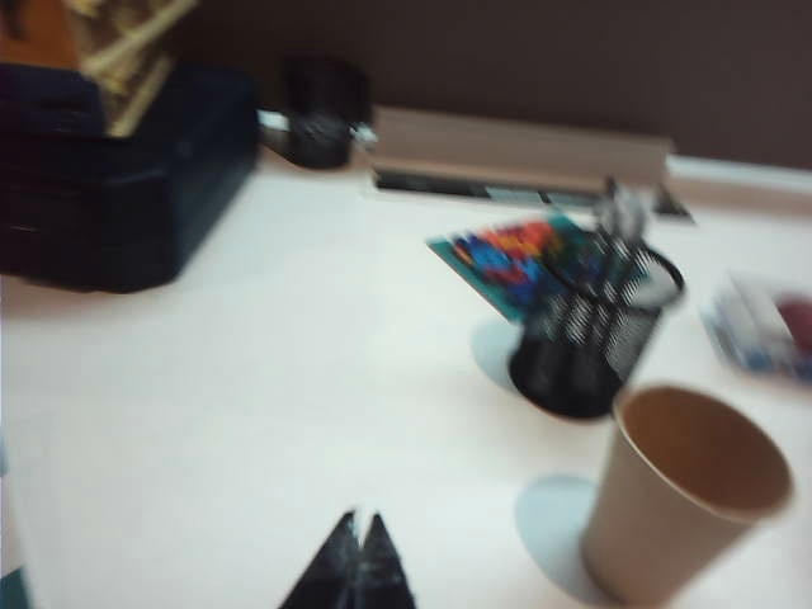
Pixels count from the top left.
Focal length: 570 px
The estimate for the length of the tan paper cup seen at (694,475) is 10.2 cm.
